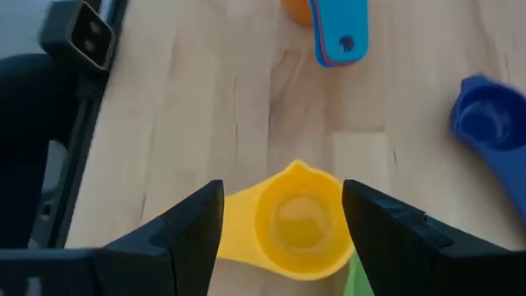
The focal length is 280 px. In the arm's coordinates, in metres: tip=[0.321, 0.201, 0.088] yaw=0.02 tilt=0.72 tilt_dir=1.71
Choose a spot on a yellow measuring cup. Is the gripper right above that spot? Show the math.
Yellow measuring cup: at (302, 220)
Where the gripper would land: (290, 214)
Gap right in the image ≈ 0.009 m
Gap up in the image ≈ -0.004 m
Image right, in the arm's axes = (cos(yaw), sin(yaw)) = (cos(0.02), sin(0.02)) = (1.000, 0.020)
Image up, in the arm's axes = (-sin(yaw), cos(yaw)) = (-0.020, 1.000)
Move = gap right × image right + gap up × image up = 0.009 × (1.000, 0.020) + (-0.004) × (-0.020, 1.000) = (0.009, -0.004) m
Goal = tip + move = (0.321, 0.201) + (0.009, -0.004) = (0.330, 0.197) m
Distance to move = √(0.009² + (-0.004)²) = 0.010 m
Lined up (within 0.02 m)? 0.010 < 0.02, so yes
